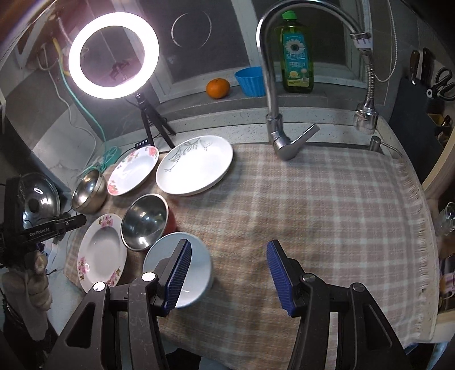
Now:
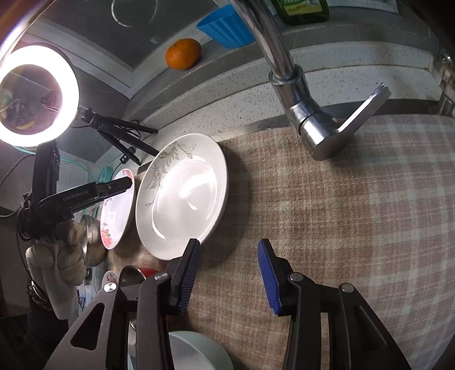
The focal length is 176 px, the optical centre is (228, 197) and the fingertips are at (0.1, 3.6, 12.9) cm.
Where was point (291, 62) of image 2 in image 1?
[278, 111]
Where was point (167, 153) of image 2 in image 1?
[190, 143]
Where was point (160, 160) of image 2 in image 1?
[183, 146]
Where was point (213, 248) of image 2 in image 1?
[211, 196]
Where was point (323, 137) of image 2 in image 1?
[283, 145]
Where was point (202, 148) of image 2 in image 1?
[216, 146]
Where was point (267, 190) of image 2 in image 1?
[250, 170]
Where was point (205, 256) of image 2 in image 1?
[204, 199]
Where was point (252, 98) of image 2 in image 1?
[249, 130]
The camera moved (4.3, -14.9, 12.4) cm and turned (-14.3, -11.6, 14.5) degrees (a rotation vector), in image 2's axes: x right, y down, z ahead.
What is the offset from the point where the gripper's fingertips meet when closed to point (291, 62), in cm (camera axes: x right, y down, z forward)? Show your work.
Match in image 1: (278, 111)
Lens distortion: too large to triangulate
Estimated depth: about 11.2 cm
Right of the camera: about 5.5 cm
Down from the camera: about -11.8 cm
Offset = (right, down, depth) - fingertips = (5.5, -11.8, 11.2) - (0.1, 3.6, 12.9) = (5.4, -15.4, -1.7) cm
Between the fingers? no
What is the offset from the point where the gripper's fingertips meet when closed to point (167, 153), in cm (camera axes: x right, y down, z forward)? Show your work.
Match in image 1: (190, 143)
Lens distortion: small
Corrected for the turn = (190, 143) rotated by (14.3, 11.6, -14.5) degrees = (205, 101)
Parallax in y = 101 - 153 = -52 px
Pixels from centre = 101 - 197 = -96 px
Depth = (focal length * move down - pixels from centre * move ahead) / parallax = (176 * (-14.9) - (-96) * 12.4) / (-52) = (-2622.4 - (-1190.4)) / (-52) = -1432 / (-52) = 27.5 cm
Right of the camera: about -10.1 cm
Down from the camera: about -7.4 cm
Offset = (right, down, depth) - fingertips = (-10.1, -7.4, 27.5) - (0.1, 3.6, 12.9) = (-10.2, -11.0, 14.6) cm
Between the fingers? no
